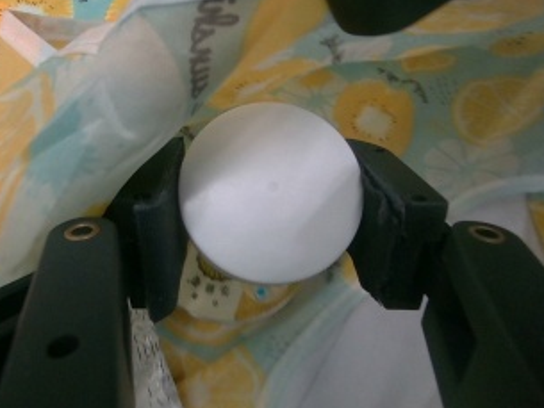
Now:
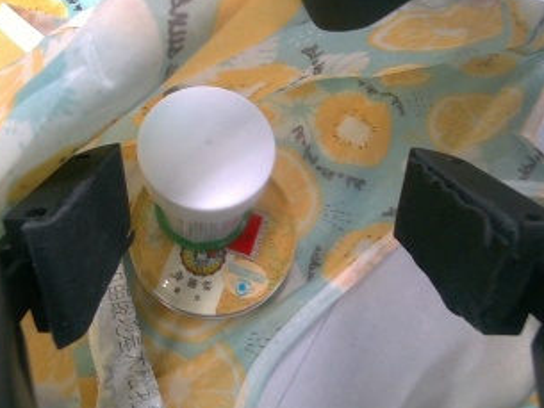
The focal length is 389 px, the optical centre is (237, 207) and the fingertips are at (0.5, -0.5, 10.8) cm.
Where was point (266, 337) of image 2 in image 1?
[286, 342]
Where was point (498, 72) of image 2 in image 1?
[531, 51]
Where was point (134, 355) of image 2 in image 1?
[154, 362]
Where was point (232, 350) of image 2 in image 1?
[251, 354]
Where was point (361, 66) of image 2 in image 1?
[382, 50]
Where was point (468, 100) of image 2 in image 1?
[497, 84]
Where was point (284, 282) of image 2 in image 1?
[303, 286]
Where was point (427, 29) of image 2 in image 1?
[460, 14]
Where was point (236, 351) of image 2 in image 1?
[255, 356]
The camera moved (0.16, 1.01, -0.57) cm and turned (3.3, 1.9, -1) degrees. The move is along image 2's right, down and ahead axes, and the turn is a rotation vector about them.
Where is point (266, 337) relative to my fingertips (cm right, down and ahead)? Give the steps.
In image 1: (286, 342)
Lens distortion: small
Corrected for the turn = (286, 342) rotated by (-3.3, -1.9, 1) degrees = (271, 368)
Shift in y = 368 - 337 = 31 px
Pixels from centre = 368 - 207 = 161 px
Depth = (focal length × move down - pixels from centre × move ahead) / shift = (389 × 1.01 - 161 × (-0.57)) / 31 = (392.89 - (-91.77)) / 31 = 484.66 / 31 = 15.6 cm
Right of the camera = (x - centre x) × depth / focal length = (266 - 237) × 15.6 / 389 = 1.2 cm
Down from the camera = (y - centre y) × depth / focal length = (337 - 207) × 15.6 / 389 = 5.2 cm
Offset = (right, down, depth) - fingertips = (1.2, 5.2, 15.6) - (0.5, -0.5, 10.8) = (0.7, 5.7, 4.8) cm
If I closed now, would that point be between the fingertips? no
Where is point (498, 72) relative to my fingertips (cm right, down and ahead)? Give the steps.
In image 1: (531, 51)
Lens distortion: small, but the point shifts too little to triangulate reliably
Depth by eye ≈ 22.6 cm
Right of the camera ≈ 15.4 cm
Down from the camera ≈ -8.0 cm
Offset = (right, down, depth) - fingertips = (15.4, -8.0, 22.6) - (0.5, -0.5, 10.8) = (14.9, -7.5, 11.8) cm
If I closed now, would that point be between the fingertips? no
